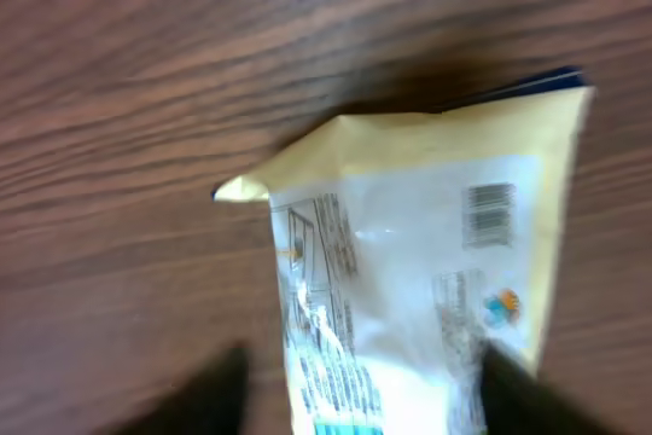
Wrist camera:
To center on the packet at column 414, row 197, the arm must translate right.
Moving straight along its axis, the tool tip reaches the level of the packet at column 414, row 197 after 0.032 m.
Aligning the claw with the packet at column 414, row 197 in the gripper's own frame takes 0.015 m to the right and 0.029 m up.
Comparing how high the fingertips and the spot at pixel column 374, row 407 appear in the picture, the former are higher.
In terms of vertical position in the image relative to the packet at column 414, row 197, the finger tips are further down.
